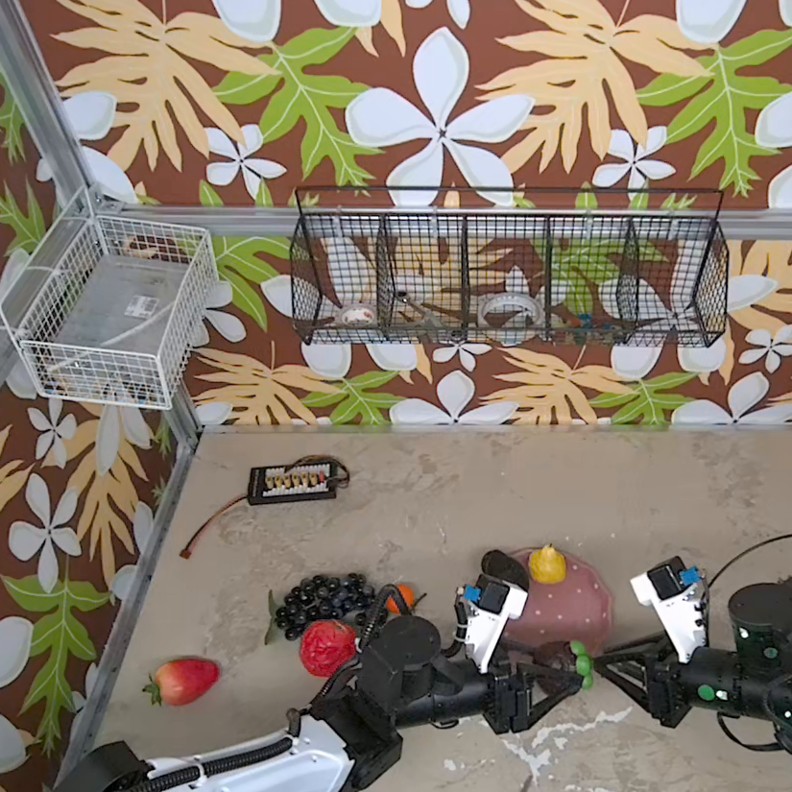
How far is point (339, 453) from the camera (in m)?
1.186
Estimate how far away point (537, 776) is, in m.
0.862
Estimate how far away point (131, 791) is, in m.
0.473
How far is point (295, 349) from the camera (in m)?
1.131
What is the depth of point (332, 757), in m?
0.590
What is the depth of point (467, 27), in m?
0.777
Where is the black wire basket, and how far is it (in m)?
(385, 267), 0.984 m
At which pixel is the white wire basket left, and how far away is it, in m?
(108, 309), 0.863 m
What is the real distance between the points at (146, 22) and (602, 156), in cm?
54.2
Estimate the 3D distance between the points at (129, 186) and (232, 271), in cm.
16.1
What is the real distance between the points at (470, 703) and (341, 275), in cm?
62.6
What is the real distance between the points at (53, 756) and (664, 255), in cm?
103.5
